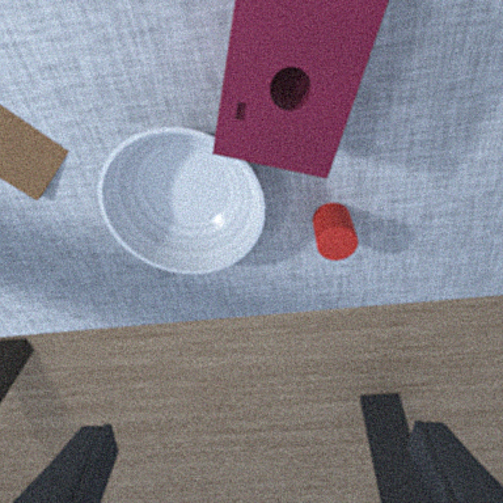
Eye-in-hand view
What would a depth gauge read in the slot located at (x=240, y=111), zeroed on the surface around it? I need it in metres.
0.003
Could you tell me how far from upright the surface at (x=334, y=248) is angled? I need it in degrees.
90
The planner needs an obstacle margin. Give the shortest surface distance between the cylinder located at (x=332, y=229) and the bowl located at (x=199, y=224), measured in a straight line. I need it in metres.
0.042
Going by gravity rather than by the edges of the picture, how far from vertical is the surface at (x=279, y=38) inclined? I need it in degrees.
90
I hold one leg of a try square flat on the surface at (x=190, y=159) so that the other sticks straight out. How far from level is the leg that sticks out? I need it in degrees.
89
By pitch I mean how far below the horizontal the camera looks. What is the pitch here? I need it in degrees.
54
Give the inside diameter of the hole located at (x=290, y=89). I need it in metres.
0.021
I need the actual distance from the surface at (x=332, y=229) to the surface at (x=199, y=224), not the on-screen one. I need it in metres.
0.110
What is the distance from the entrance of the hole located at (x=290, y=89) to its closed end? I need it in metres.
0.027
